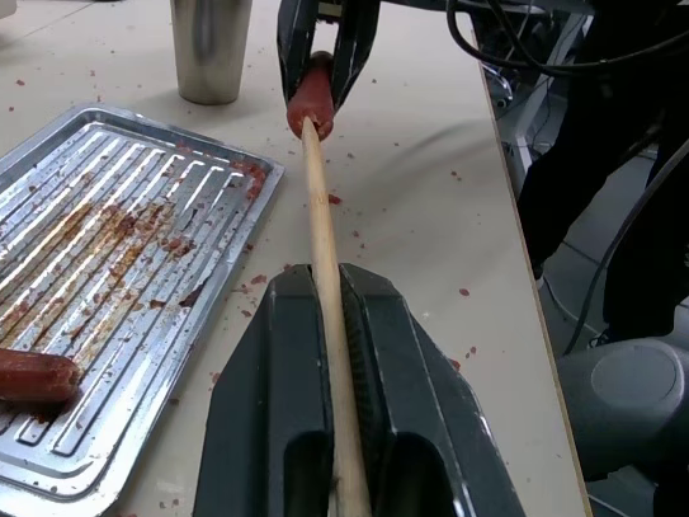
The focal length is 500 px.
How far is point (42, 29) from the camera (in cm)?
45.7
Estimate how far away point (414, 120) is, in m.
0.40
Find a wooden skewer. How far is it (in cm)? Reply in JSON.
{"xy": [354, 516], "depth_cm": 6.2}
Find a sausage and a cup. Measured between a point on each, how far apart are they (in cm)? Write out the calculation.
Sausage: at (311, 102), depth ≈ 17.6 cm
Cup: at (209, 10), depth ≈ 33.0 cm
Gap in the image plane ≈ 12.3 cm
Depth gap = 33.0 − 17.6 = 15.4 cm
Total distance = √(gap in the image plane² + depth gap²) = √(12.3² + 15.4²) = 19.7 cm
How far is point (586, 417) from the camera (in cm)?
35.7
